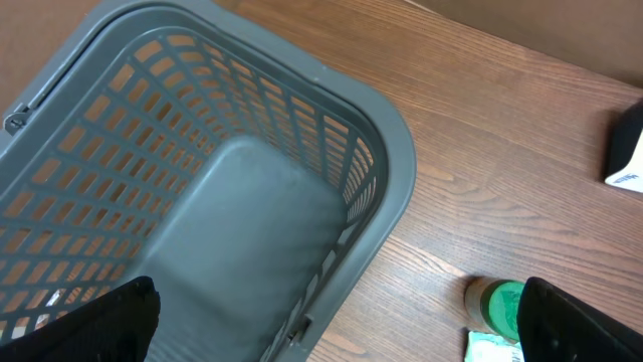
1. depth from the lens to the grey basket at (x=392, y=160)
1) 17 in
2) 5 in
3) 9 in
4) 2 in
3)
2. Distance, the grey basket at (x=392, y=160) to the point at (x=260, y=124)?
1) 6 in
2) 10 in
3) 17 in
2)
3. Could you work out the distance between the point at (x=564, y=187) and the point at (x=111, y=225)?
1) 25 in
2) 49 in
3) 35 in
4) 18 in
1)
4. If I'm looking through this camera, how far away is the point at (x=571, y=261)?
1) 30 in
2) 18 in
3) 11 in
2)
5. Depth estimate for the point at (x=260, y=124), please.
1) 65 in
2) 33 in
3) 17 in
3)
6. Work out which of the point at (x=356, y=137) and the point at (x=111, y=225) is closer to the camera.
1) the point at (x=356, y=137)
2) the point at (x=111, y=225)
1)
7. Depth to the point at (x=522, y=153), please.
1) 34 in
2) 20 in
2)
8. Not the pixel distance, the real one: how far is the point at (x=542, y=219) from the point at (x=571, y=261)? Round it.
3 in
